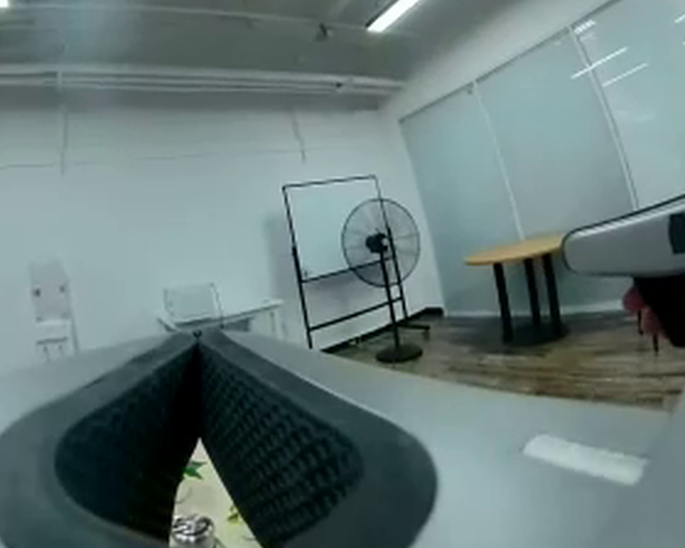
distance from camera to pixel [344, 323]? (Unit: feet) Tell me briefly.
Around 13.0 feet.
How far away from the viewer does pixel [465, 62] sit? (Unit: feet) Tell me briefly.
It's about 11.8 feet away.
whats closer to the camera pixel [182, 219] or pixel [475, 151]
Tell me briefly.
Pixel [182, 219] is closer to the camera.
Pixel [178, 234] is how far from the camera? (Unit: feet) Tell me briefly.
I'd estimate 9.6 feet.
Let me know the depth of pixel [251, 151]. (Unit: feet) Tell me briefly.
Roughly 11.1 feet.
